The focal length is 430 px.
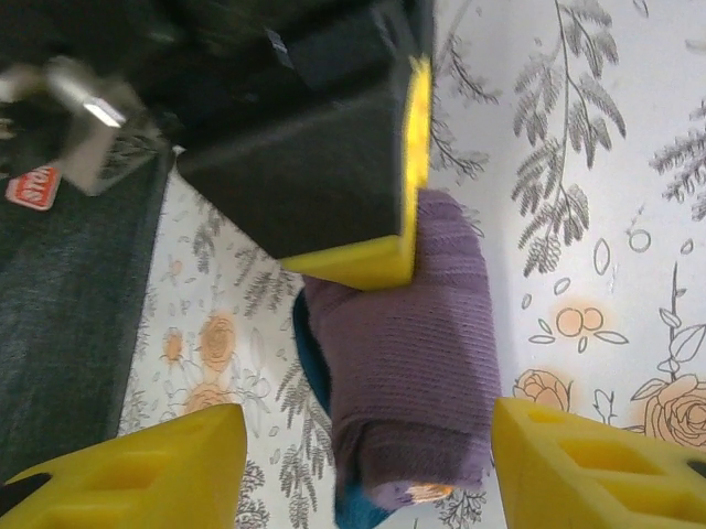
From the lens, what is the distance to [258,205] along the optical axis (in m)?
0.100

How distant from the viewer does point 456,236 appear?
0.415 feet

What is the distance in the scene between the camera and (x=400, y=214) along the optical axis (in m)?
0.095

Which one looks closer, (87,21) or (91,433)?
(87,21)

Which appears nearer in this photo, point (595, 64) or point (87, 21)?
point (87, 21)

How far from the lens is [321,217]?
0.324ft

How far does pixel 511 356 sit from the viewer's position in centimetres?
14.4

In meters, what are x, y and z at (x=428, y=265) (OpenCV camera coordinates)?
(0.020, 0.000, 0.121)

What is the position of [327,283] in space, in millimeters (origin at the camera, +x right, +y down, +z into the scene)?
(-9, 6, 133)

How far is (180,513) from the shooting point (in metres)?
0.065

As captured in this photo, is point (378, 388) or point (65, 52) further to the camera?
point (378, 388)

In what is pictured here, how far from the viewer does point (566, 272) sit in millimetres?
140

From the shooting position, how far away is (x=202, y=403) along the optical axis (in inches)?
8.73

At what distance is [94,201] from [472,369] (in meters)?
0.244

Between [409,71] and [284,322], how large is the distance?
0.473 feet

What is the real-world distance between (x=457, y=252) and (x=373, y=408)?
50 millimetres

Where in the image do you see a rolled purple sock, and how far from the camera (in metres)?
(414, 353), 0.111 metres

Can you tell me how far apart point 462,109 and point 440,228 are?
0.077m

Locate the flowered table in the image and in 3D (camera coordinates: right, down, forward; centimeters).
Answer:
(596, 220), at (7.8, -1.4, 13.9)
